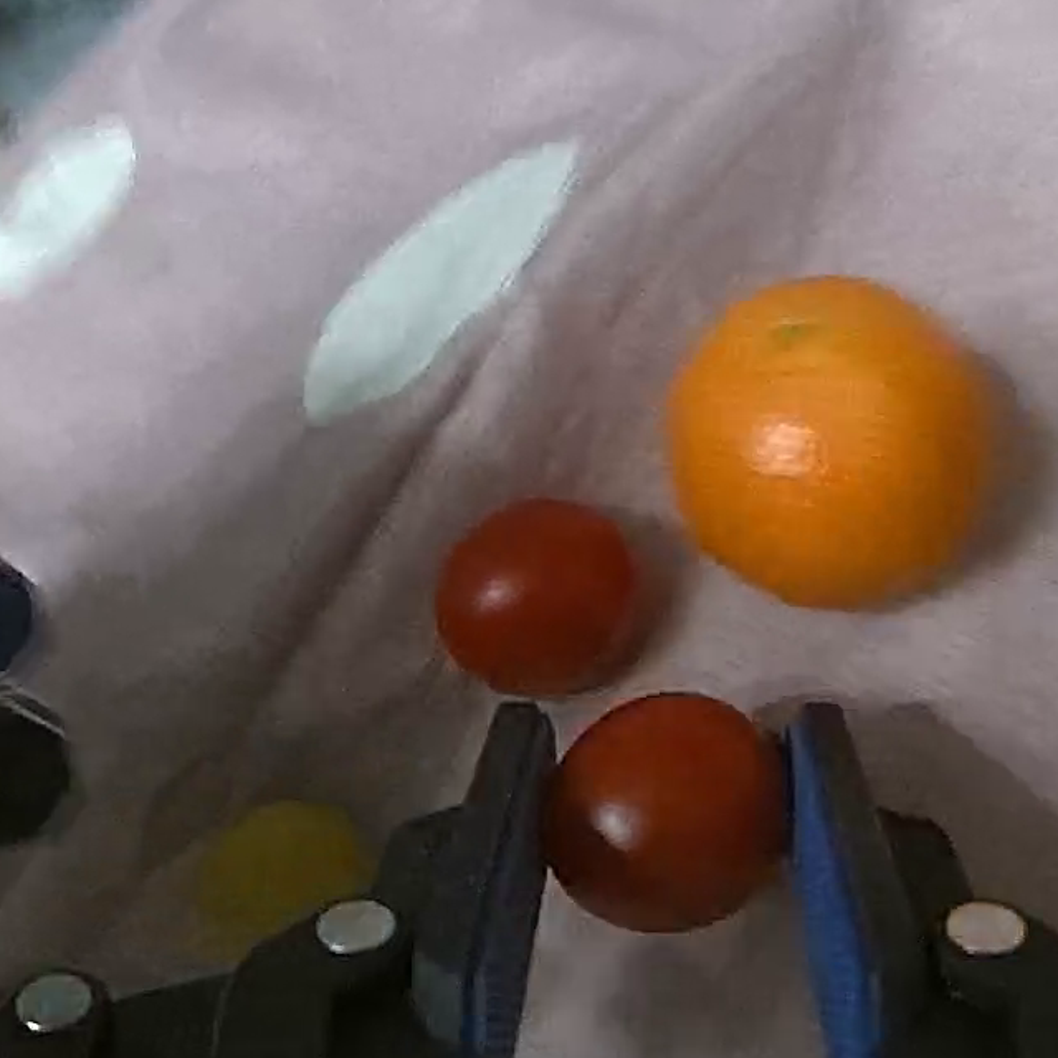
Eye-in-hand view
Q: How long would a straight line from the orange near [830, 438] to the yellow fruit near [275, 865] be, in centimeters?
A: 9.9 cm
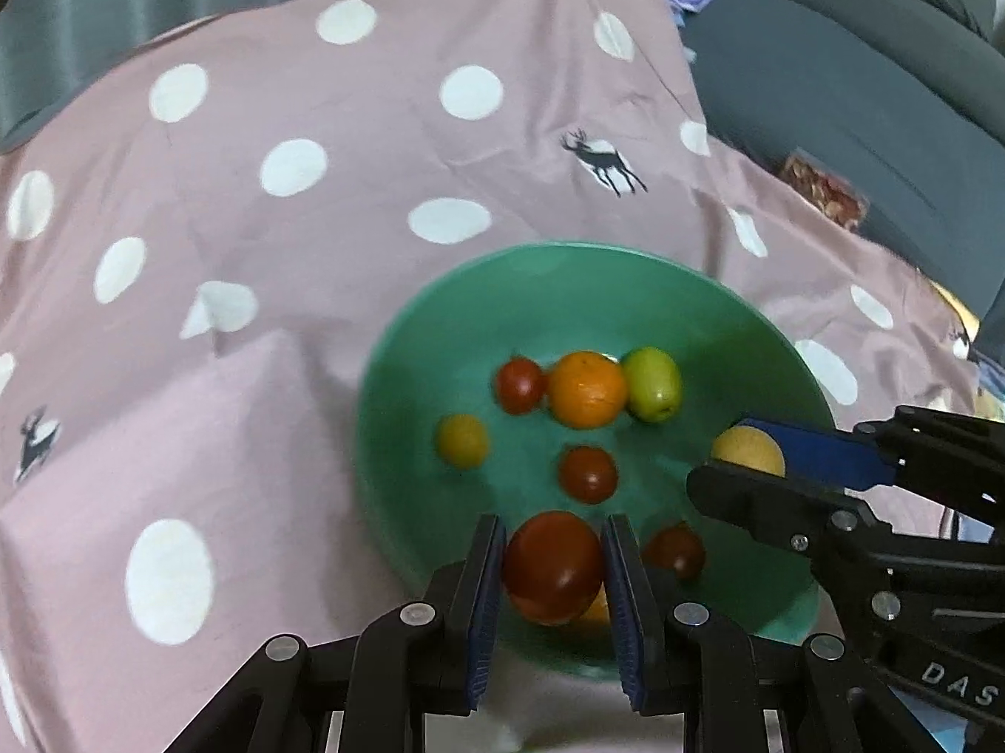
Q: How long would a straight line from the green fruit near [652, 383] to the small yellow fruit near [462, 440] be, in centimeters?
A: 10.5 cm
